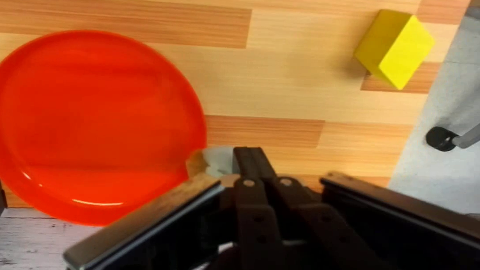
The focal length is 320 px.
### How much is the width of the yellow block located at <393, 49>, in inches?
1.8

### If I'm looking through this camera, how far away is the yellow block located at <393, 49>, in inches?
9.2

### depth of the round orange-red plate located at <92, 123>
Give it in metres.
0.282

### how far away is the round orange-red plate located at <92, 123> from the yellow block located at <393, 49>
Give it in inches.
9.6

